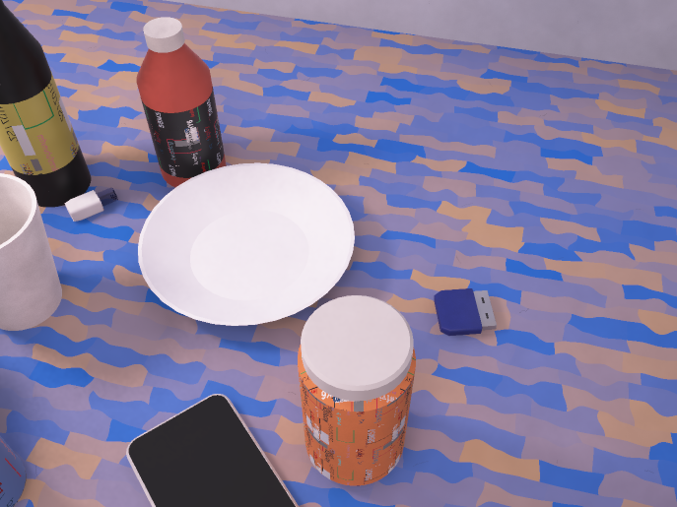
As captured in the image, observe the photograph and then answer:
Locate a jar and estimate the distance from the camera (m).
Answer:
[356, 388], 0.368 m

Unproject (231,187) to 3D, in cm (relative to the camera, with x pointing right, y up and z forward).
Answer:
(-9.6, 5.9, 62.6)

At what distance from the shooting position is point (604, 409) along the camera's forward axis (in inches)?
19.70

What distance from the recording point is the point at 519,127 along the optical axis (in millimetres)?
700

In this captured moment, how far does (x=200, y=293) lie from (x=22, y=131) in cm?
19.5

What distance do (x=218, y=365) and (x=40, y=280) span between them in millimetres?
146

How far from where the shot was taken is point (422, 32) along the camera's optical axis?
80.2 cm

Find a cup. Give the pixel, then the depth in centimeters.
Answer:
[11, 268], 48.8 centimeters

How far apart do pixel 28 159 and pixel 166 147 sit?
4.43 inches

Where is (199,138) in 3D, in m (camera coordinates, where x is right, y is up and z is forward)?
(-0.120, 0.100, 0.606)

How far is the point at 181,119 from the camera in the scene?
0.58 m

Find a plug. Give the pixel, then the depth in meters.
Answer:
(90, 204), 0.615 meters

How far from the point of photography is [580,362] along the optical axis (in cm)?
52.5

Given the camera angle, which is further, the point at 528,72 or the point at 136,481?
the point at 528,72

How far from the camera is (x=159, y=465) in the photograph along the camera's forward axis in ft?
1.53

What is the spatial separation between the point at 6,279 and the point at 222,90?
0.33 meters

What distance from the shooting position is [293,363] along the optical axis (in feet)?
1.73

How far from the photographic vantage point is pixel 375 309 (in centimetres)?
39.9

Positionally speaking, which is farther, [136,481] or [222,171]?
[222,171]
